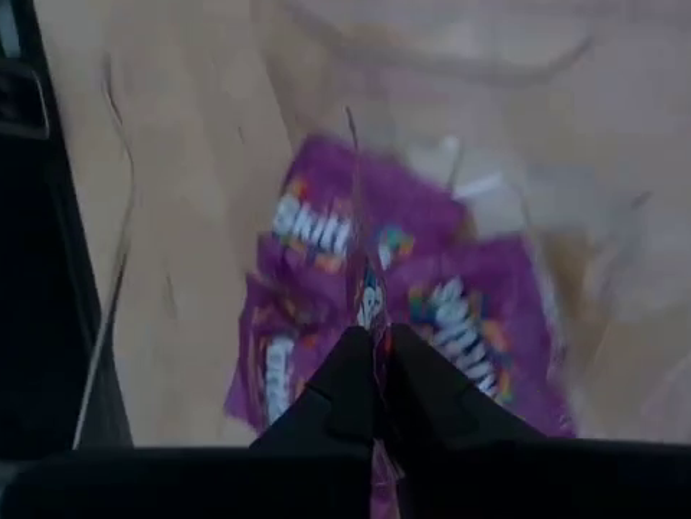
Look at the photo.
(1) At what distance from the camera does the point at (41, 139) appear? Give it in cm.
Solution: 27.1
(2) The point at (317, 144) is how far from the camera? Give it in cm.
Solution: 21.3
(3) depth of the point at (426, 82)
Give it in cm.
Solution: 20.1
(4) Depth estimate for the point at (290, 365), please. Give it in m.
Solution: 0.192
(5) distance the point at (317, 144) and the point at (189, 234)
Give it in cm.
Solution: 8.9
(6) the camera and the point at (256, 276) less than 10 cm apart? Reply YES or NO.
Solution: NO
